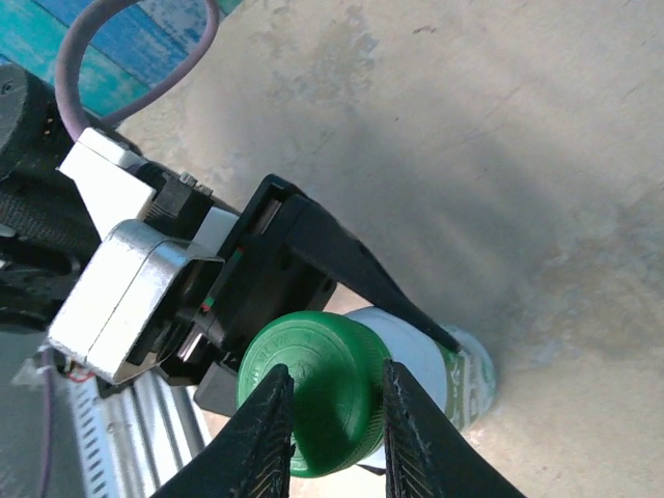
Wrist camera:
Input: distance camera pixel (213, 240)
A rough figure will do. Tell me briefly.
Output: From where the picture was taken, pixel (213, 240) is about 170 mm away.
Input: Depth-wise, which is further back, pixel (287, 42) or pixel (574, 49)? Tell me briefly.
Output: Comparing pixel (574, 49) and pixel (287, 42), the more distant object is pixel (287, 42).
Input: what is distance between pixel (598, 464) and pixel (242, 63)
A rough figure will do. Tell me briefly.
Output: The direct distance between pixel (598, 464) and pixel (242, 63) works out to 500 mm.
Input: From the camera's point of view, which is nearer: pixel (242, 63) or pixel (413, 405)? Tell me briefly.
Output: Of pixel (242, 63) and pixel (413, 405), the one in front from the camera's view is pixel (413, 405).
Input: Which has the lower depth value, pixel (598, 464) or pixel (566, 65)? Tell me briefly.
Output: Of pixel (598, 464) and pixel (566, 65), the shallower in depth is pixel (598, 464).
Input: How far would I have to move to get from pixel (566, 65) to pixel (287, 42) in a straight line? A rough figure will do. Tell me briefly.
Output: The real-world distance between pixel (566, 65) and pixel (287, 42) is approximately 292 mm.
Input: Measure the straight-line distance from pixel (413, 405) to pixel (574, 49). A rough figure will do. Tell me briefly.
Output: A string stretched from pixel (413, 405) to pixel (574, 49) would measure 341 mm.
